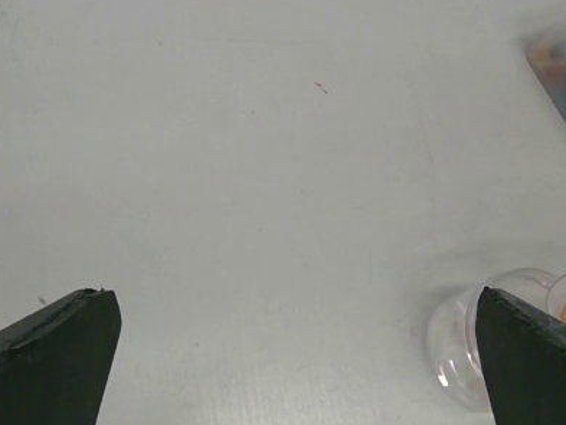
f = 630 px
What's farther from the viewpoint: point column 488, row 88 or point column 127, row 75? Point column 488, row 88 sits farther back.
what is the distance from camera to point column 163, row 273 minus the distance to point column 481, row 332 Approximately 9.2 inches.
i need the depth for point column 291, row 224 About 16.1 inches from the camera.
Say how far point column 131, row 133 is from point column 246, row 332. The distance is about 5.7 inches.
please estimate depth for point column 246, row 332 Point column 246, row 332 sits about 14.9 inches away.
How far is point column 131, row 133 from me, looking through this camera? Roughly 15.8 inches.
